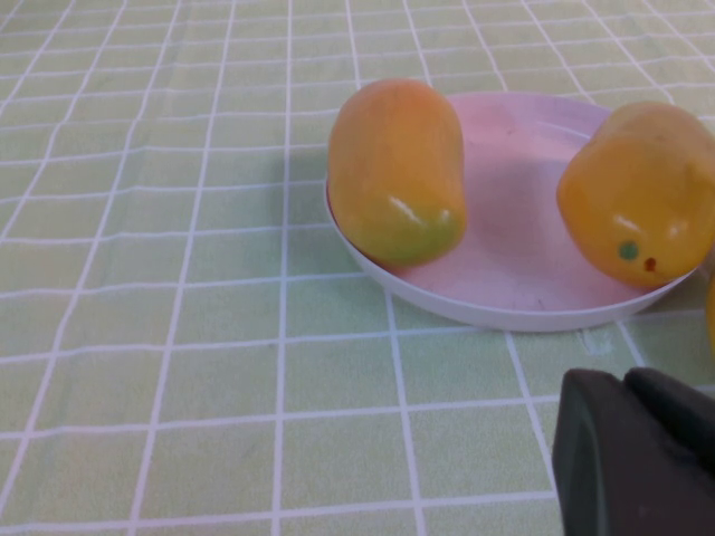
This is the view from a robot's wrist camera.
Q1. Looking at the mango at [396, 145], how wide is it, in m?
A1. 0.06 m.

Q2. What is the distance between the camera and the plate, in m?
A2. 0.31 m.

